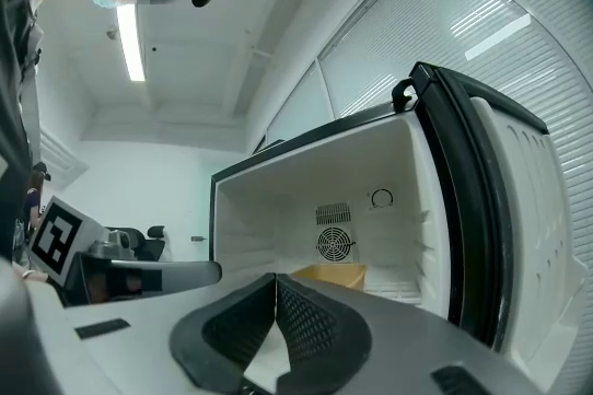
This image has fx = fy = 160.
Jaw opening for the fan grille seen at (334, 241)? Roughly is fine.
Around 81 millimetres, I'd say.

